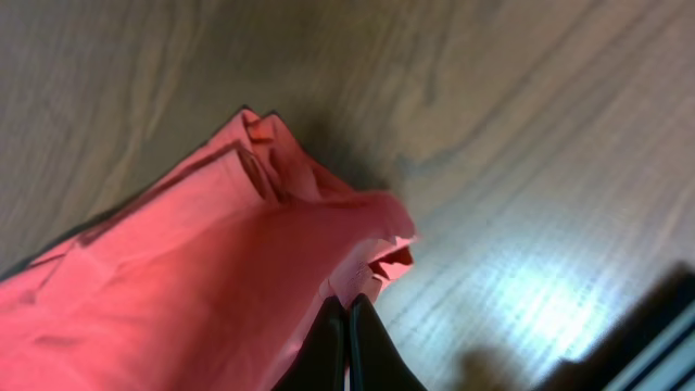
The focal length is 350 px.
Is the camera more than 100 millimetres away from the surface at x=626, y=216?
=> yep
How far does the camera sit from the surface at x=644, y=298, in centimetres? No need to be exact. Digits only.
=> 24
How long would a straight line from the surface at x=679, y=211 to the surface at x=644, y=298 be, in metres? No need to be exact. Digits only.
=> 0.06
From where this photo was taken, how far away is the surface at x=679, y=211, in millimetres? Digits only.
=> 232
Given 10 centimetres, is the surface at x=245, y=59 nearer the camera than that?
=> nope
